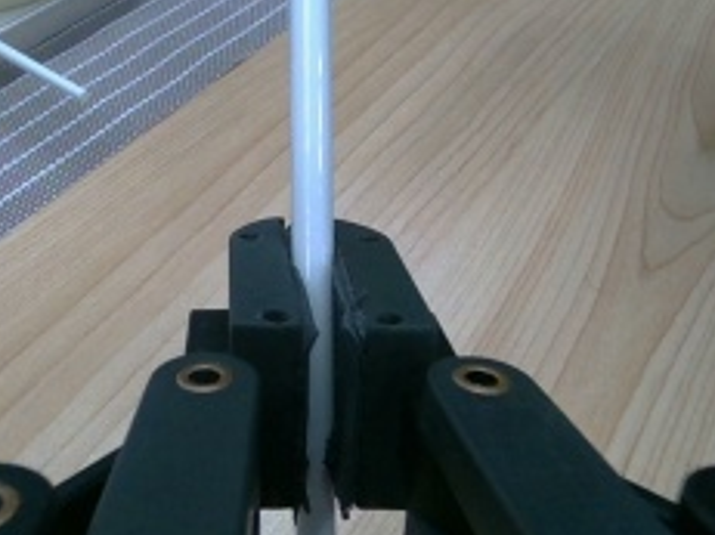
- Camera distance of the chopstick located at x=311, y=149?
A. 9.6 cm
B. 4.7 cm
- A. 9.6 cm
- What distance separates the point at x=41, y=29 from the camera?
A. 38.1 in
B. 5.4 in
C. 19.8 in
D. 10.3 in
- D. 10.3 in
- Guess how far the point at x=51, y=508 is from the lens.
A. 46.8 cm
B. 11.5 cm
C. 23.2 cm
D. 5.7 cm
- D. 5.7 cm
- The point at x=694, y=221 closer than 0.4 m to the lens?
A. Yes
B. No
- A. Yes
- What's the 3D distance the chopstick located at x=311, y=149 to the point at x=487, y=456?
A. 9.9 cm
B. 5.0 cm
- B. 5.0 cm
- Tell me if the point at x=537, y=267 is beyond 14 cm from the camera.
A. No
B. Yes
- B. Yes
